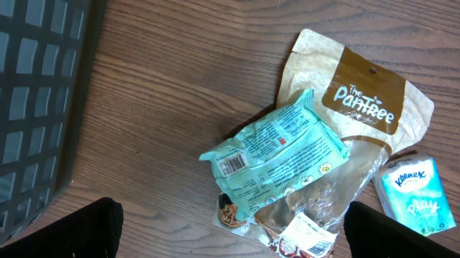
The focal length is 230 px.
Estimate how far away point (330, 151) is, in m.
0.203
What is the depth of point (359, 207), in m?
0.087
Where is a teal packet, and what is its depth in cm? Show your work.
Location: (286, 149)
Opposite edges: (222, 189), (326, 125)
Span in the image = sqrt((326 - 222)^2 + (189 - 125)^2) = 122 px
True span ≈ 11.4 cm
Depth = focal length * true span / span in the image = 230 * 11.4 / 122 = 21.5 cm
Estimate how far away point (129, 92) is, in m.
0.269
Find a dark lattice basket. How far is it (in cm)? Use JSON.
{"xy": [50, 28], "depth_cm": 18.3}
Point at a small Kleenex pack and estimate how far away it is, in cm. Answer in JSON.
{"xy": [406, 179], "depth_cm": 22.1}
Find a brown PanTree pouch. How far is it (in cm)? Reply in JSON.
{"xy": [374, 108], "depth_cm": 20.5}
